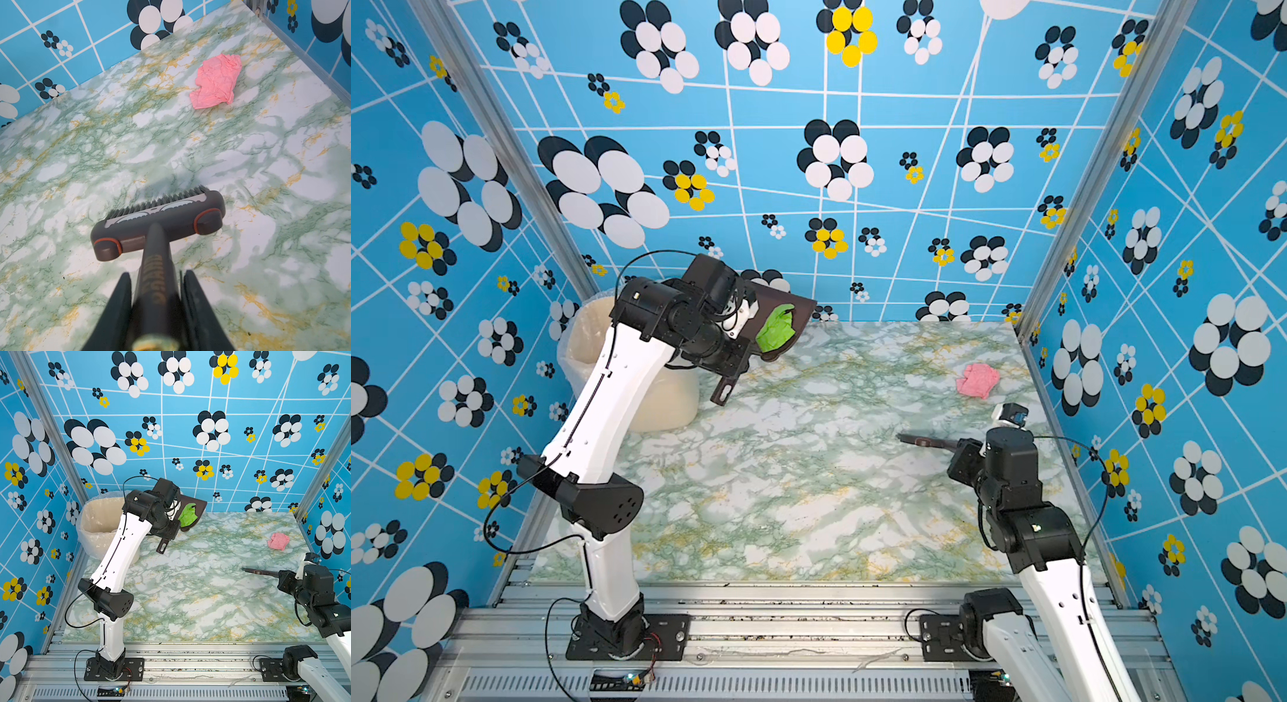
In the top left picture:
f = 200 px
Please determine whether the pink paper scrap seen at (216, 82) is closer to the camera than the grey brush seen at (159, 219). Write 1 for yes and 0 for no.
0
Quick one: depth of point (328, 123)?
It's roughly 32.0cm from the lens.
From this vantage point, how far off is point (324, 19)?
37.0cm.
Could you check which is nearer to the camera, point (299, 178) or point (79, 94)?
Point (299, 178) is closer to the camera.
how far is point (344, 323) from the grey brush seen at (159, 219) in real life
My estimate is 22.9cm.
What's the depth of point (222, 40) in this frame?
Point (222, 40) sits about 44.8cm away.
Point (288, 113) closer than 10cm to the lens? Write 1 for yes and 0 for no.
0
